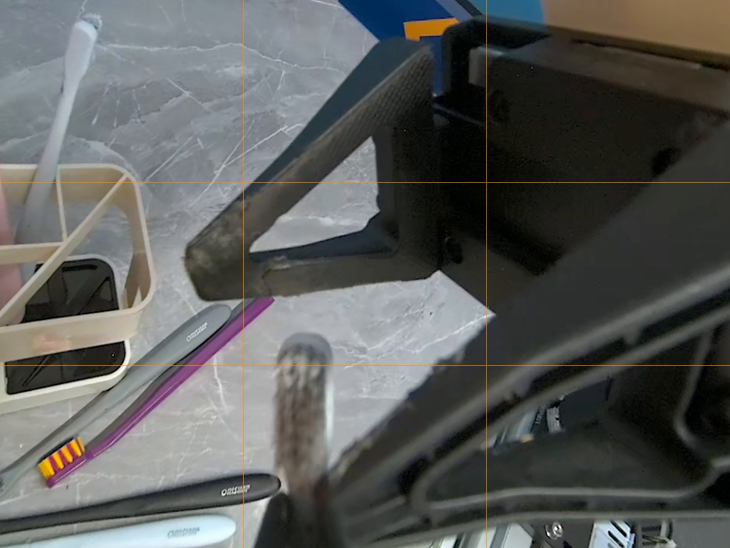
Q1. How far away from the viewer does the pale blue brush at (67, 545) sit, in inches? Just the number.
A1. 10.7

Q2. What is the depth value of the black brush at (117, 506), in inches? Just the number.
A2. 11.4

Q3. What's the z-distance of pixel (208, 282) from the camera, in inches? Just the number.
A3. 4.8

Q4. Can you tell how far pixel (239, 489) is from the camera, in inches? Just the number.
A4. 12.8

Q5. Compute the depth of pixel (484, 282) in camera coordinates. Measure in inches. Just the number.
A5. 5.9

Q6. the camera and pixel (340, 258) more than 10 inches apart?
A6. Nope.

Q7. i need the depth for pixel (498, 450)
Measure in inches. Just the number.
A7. 3.8

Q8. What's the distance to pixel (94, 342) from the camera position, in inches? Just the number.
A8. 9.4

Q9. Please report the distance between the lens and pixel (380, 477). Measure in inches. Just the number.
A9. 3.0

